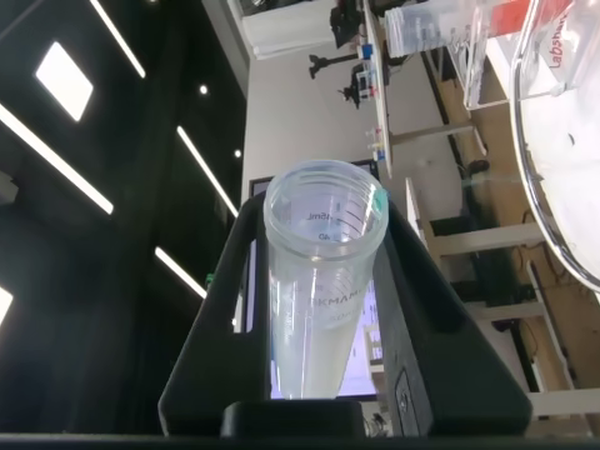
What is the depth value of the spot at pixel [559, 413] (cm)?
125.4 cm

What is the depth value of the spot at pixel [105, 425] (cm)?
358.6 cm

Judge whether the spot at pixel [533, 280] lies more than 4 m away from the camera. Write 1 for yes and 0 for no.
0

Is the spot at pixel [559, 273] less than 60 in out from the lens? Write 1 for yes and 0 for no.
0

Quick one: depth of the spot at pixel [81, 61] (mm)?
3860 mm

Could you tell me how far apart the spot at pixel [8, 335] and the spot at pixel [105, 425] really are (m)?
1.247 m

